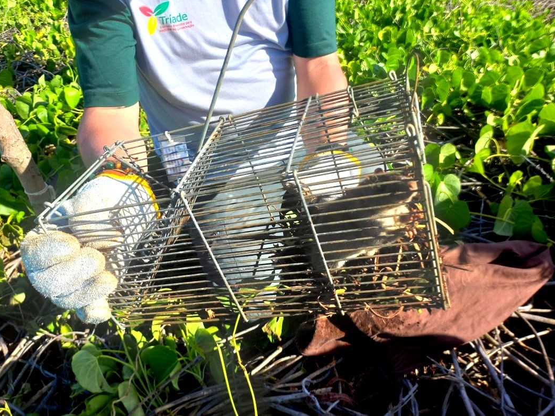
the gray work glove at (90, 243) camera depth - 55.8 centimeters
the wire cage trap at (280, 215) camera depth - 56.5 centimeters
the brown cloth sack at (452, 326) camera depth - 58.0 centimeters
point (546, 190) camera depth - 68.0 centimeters
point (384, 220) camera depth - 51.4 centimeters
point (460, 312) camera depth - 58.6 centimeters
